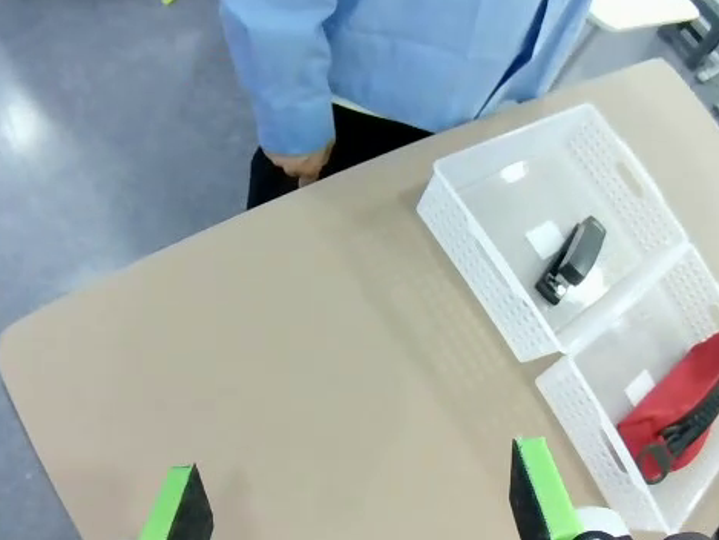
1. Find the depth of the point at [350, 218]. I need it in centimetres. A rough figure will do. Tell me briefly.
Looks like 55 cm.
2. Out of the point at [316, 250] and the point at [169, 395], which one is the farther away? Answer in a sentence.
My answer is the point at [316, 250].
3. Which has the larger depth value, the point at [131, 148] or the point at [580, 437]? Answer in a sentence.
I'd go with the point at [131, 148].
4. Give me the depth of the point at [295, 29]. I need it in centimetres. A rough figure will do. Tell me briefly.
Approximately 47 cm.
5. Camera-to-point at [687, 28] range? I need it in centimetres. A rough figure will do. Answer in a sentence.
The camera is 320 cm from the point at [687, 28].
